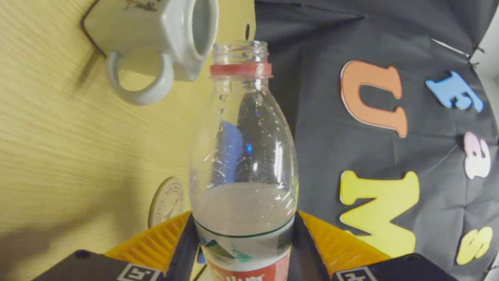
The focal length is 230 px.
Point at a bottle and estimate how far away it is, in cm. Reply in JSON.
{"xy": [243, 156], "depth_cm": 10.6}
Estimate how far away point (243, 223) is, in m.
0.104
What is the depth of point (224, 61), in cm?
10.7
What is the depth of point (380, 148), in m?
0.691
